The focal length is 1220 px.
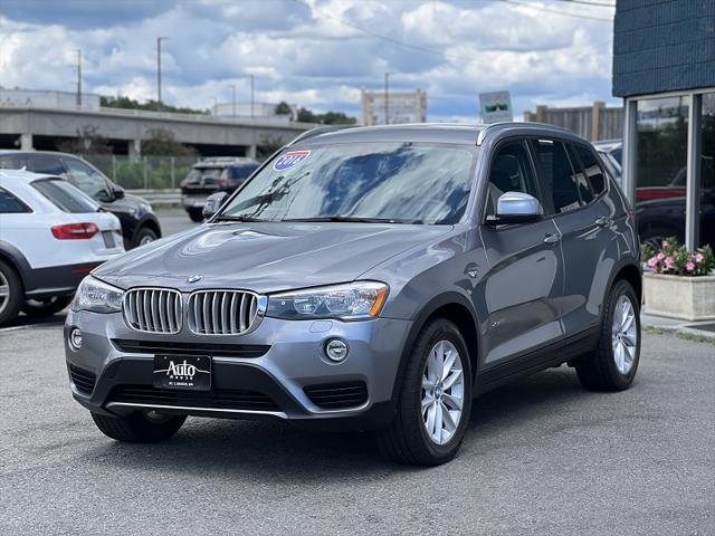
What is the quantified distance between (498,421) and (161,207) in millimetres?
44897

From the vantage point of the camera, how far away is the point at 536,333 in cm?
733

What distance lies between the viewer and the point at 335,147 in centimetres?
753

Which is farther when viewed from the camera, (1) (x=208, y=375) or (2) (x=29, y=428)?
(2) (x=29, y=428)

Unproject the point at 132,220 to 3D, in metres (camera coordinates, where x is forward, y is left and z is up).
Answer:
(17.75, 3.27, 0.69)

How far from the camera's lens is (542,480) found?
600cm

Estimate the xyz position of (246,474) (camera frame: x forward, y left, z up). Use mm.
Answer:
(6172, 561, -1041)

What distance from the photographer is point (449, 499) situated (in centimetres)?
564

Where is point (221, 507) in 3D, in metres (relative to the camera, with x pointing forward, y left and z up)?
(5.54, 0.62, -1.09)

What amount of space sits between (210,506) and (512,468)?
1622mm

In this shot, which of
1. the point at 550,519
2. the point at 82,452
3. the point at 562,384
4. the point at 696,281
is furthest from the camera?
the point at 696,281

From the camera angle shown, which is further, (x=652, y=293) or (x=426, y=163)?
(x=652, y=293)

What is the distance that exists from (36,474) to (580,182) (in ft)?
13.7

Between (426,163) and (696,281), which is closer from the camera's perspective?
(426,163)

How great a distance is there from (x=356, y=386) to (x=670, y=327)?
22.6 feet

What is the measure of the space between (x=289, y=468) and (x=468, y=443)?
44.2 inches

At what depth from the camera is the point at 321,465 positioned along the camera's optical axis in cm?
636

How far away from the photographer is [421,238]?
21.0 ft

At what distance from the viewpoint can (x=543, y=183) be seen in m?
7.82

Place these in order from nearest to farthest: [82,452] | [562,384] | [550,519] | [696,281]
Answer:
[550,519] < [82,452] < [562,384] < [696,281]

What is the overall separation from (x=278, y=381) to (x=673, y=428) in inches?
110

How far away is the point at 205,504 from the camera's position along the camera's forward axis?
5.60 meters

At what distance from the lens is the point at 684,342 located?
11297mm
